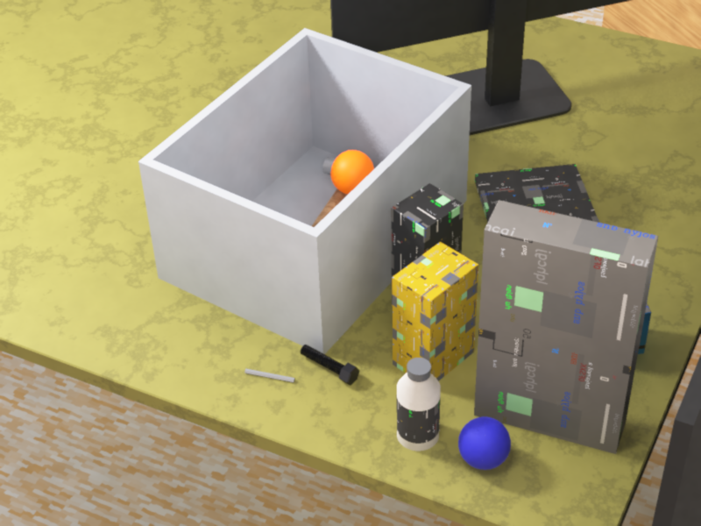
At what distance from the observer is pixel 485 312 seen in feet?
5.29

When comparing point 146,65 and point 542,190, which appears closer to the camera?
point 542,190

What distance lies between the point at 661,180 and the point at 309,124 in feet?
1.89

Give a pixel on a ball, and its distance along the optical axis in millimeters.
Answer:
(484, 443), 1633 millimeters

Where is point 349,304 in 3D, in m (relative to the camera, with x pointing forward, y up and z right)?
(1.844, -0.059, -0.002)

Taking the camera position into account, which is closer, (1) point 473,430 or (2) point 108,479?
(1) point 473,430

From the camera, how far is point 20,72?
2.38m

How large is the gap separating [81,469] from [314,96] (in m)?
1.05

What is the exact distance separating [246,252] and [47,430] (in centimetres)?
118.8

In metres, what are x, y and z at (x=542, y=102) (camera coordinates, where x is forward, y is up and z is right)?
(2.251, 0.276, 0.330)

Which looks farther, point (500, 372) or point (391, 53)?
point (391, 53)

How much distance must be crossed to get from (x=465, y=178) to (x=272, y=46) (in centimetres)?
56.8

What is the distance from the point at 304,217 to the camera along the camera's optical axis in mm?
2050

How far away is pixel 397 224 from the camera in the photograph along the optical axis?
178.6cm

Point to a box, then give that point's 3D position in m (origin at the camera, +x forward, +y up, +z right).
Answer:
[561, 323], at (1.576, -0.073, 0.253)

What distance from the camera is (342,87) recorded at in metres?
2.06

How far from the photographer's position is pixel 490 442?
5.358 ft

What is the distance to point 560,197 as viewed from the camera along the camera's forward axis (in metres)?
2.05

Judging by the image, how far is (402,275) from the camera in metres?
1.71
